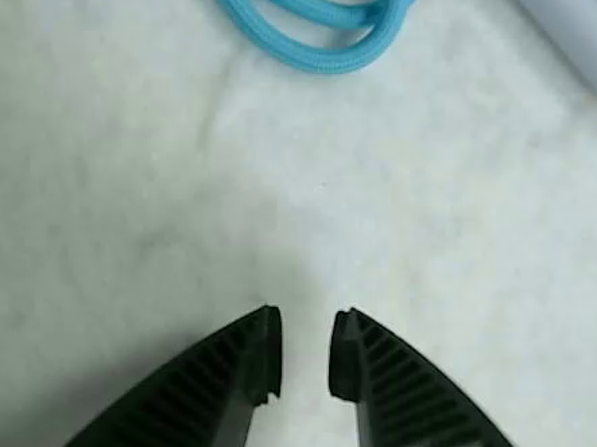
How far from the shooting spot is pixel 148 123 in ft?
0.51

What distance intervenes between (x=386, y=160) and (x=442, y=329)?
0.05 metres

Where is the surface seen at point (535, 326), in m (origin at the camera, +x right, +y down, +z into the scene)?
(0.071, 0.031, 0.182)

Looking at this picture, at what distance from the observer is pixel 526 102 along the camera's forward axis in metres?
0.18

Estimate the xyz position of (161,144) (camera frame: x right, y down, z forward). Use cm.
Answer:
(-3.5, -2.0, 15.7)

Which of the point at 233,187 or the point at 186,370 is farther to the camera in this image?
the point at 233,187

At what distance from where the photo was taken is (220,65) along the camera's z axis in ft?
0.53

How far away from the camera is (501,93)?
7.15 inches

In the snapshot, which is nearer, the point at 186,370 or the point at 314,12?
the point at 186,370

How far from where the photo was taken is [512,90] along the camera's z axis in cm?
18.2

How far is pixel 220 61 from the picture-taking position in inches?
6.34

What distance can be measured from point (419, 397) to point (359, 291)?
0.07 metres

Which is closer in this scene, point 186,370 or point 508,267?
point 186,370

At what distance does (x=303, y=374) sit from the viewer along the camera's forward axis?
164mm

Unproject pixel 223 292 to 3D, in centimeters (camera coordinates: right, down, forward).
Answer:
(-2.0, 1.8, 15.9)

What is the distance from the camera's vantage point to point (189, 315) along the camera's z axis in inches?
6.16

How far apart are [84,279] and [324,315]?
0.06 m

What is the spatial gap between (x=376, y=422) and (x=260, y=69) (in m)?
0.10

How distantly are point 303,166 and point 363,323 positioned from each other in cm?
5.2

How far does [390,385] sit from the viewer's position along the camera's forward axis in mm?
107

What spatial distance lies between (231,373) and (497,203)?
104 millimetres
